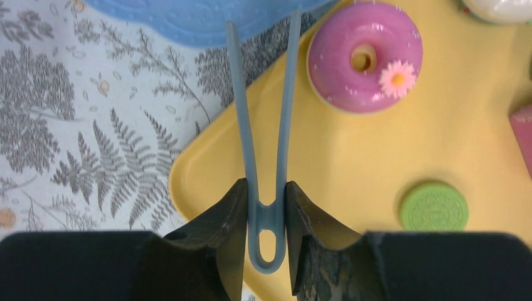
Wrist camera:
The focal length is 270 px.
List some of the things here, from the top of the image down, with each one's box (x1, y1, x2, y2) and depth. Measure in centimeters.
yellow tray: [169, 0, 532, 301], 18.4 cm
purple toy donut: [307, 1, 423, 114], 18.1 cm
green round disc: [400, 182, 469, 231], 18.6 cm

